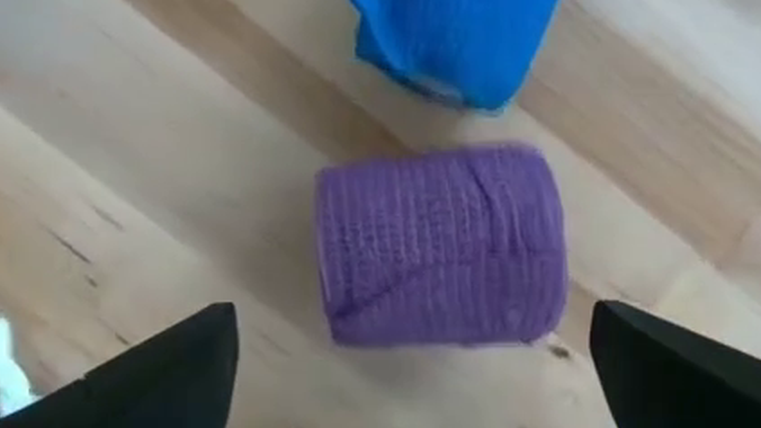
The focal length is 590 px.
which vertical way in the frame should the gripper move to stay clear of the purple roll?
Down

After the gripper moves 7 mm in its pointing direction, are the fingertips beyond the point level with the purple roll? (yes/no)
No

